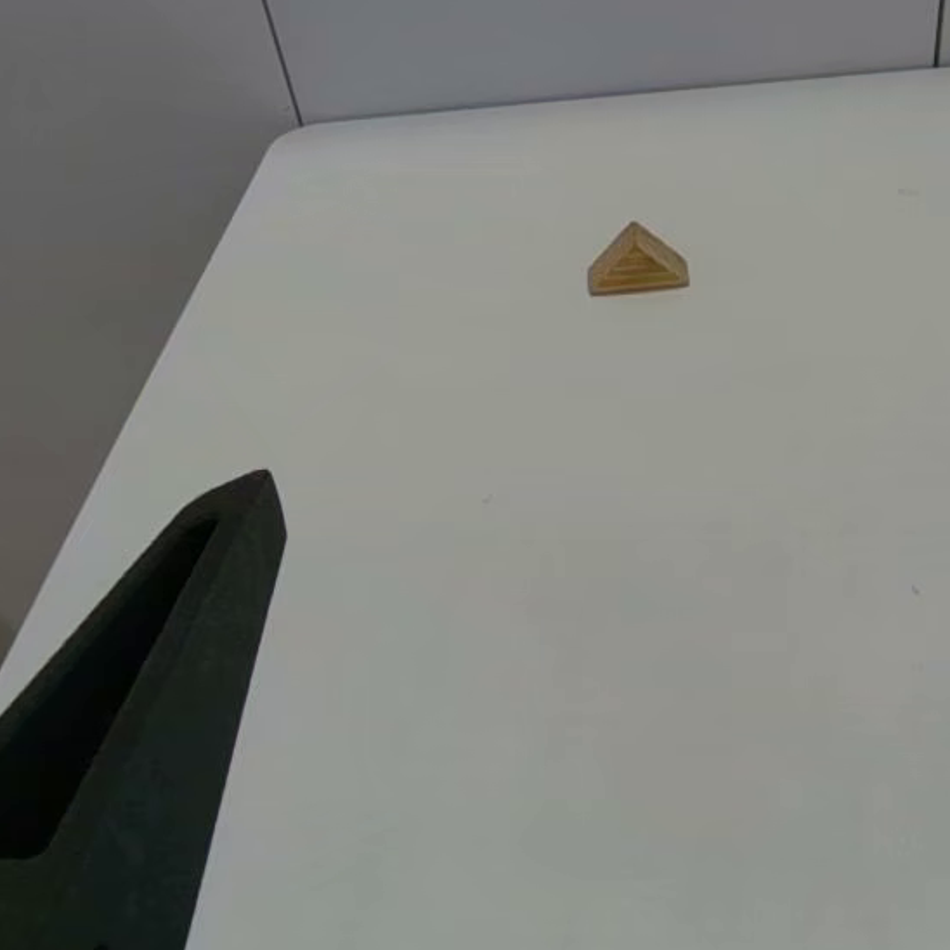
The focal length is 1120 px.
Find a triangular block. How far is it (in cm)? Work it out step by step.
Position in the image: (637, 264)
Edges: (593, 260), (678, 254)
Size in pixels = √((678 - 593)² + (260 - 254)²) = 85 px
Physical size ≈ 4.0 cm
Distance = focal length × physical size / size in pixels = 1120 × 4.0 / 85 = 52.7 cm
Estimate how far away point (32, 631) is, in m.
0.405
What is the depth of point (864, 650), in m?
0.366
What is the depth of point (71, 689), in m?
0.084
